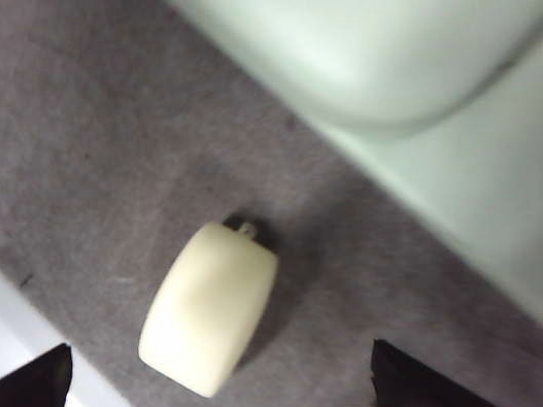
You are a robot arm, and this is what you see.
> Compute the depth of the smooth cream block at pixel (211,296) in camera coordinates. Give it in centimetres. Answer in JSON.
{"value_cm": 15.9}
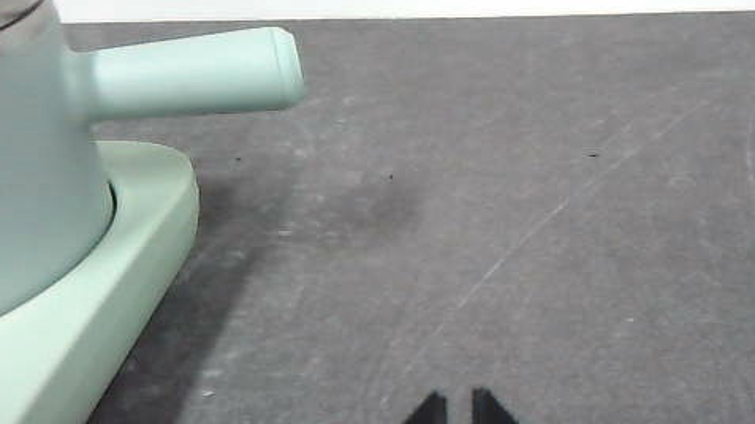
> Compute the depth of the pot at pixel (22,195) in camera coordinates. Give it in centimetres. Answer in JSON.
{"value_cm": 23.7}
